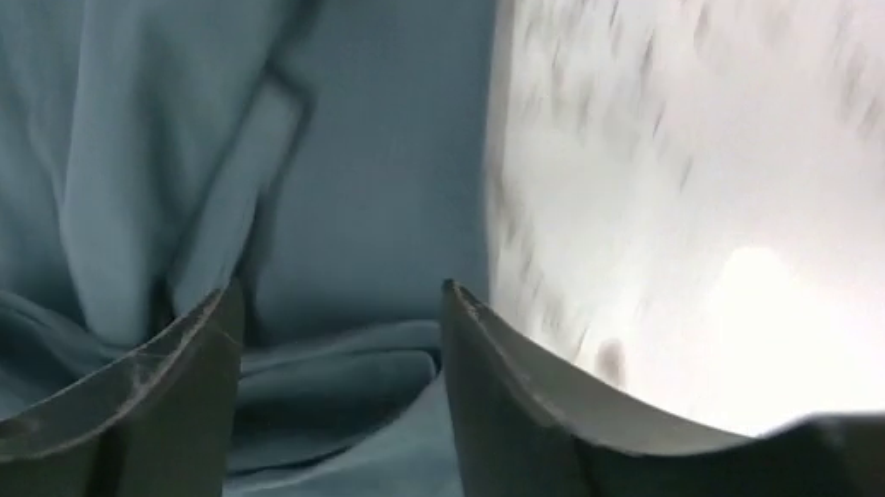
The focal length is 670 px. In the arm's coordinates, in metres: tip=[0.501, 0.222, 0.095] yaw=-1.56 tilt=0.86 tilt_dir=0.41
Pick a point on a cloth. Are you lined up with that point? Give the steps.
Cloth: pixel (221, 5)
Spot straight below the gripper: (432, 255)
Gap right in the image ≈ -0.059 m
Gap up in the image ≈ 0.078 m
Image right, in the arm's axes = (cos(yaw), sin(yaw)) = (cos(-1.56), sin(-1.56)) = (0.011, -1.000)
Image up, in the arm's axes = (-sin(yaw), cos(yaw)) = (1.000, 0.011)
Move = gap right × image right + gap up × image up = -0.059 × (0.011, -1.000) + 0.078 × (1.000, 0.011) = (0.077, 0.060) m
Goal = tip + move = (0.501, 0.222) + (0.077, 0.060) = (0.578, 0.282) m
Distance to move = √(0.077² + 0.060²) = 0.098 m
Lined up (within 0.02 m)? 0.098 ≥ 0.02, so no
